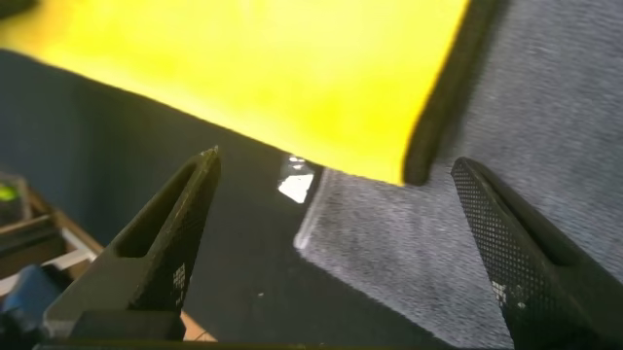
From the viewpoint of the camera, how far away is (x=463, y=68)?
119mm

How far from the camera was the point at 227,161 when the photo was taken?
0.20 metres

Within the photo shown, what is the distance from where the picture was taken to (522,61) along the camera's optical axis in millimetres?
112

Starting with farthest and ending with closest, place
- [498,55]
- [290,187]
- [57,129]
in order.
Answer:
[57,129], [290,187], [498,55]

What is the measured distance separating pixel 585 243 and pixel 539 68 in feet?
0.21

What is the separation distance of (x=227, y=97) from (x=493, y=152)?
0.412 ft

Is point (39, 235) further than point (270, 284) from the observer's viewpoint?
Yes

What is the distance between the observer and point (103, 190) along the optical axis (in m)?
0.30

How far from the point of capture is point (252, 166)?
19.4 cm

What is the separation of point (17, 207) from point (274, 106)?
2.52 m

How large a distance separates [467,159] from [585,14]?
57 millimetres

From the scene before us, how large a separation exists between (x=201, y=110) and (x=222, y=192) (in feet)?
0.21

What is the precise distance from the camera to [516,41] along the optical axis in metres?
0.11

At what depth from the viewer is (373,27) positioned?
0.416 ft

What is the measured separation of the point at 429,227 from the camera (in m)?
0.14

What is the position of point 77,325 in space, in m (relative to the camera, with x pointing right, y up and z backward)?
(-0.046, -0.029, -0.061)

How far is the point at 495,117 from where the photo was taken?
12.0 centimetres

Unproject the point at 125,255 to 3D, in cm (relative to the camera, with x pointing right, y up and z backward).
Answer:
(-4.7, -1.9, -7.9)

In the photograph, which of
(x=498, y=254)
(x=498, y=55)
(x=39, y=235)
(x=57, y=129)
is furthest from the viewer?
(x=39, y=235)

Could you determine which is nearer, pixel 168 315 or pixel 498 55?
pixel 168 315

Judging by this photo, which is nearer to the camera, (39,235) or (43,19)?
(43,19)

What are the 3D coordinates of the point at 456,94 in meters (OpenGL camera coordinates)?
(0.058, 0.033, -0.124)

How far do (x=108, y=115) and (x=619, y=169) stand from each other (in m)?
0.32
